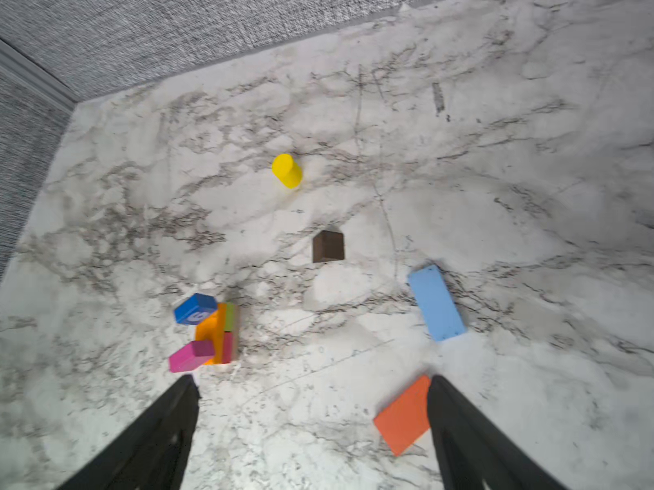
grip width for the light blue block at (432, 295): 0.028 metres
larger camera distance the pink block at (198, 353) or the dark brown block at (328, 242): the dark brown block
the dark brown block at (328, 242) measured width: 0.034 metres
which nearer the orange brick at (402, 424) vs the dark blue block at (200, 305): the orange brick
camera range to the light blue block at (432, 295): 0.249 metres
